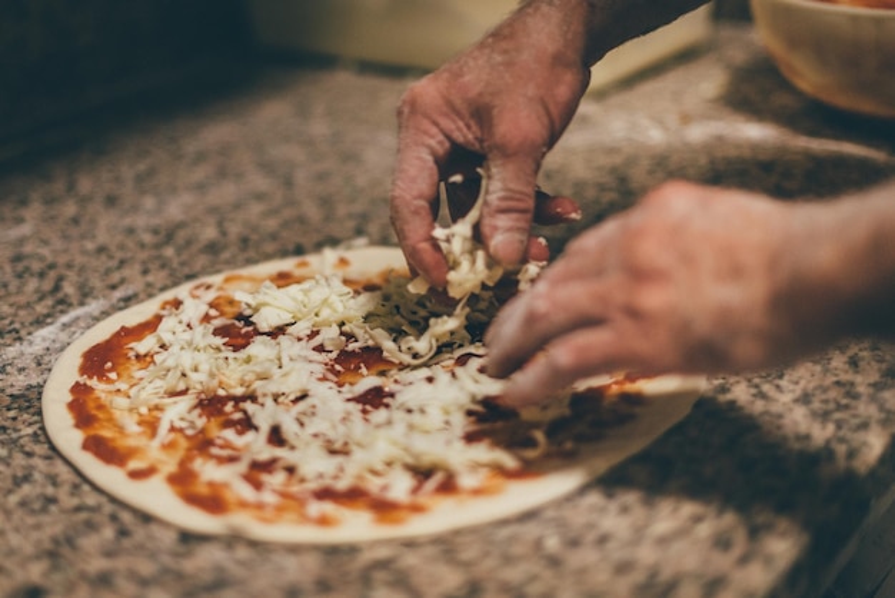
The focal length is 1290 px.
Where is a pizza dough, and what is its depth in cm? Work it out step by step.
Position in the image: (352, 522)
Opposite edges: (49, 425), (678, 419)
Size in the image = sqrt((678 - 49)**2 + (425 - 419)**2) = 629 px
Physical size ~ 31.0 cm
Distance = focal length * physical size / size in the image = 1290 * 31.0 / 629 = 63.6 cm
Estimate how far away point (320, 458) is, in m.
0.646
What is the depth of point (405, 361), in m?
0.713
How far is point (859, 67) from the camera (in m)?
0.894
